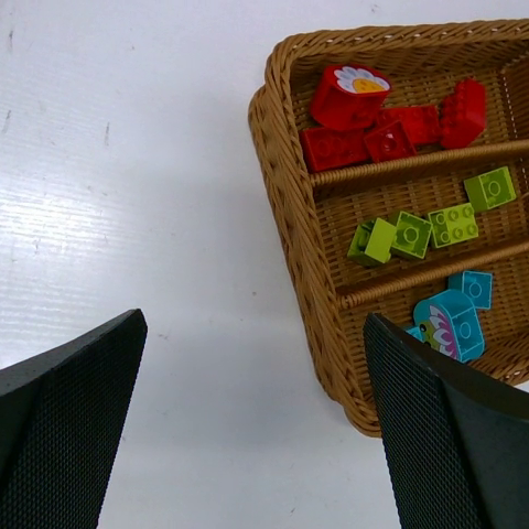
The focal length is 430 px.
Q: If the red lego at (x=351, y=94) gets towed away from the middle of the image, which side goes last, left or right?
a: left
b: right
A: a
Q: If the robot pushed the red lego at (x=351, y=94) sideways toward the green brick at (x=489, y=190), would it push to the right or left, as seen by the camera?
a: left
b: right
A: b
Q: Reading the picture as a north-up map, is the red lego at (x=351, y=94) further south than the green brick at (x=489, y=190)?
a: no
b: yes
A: a
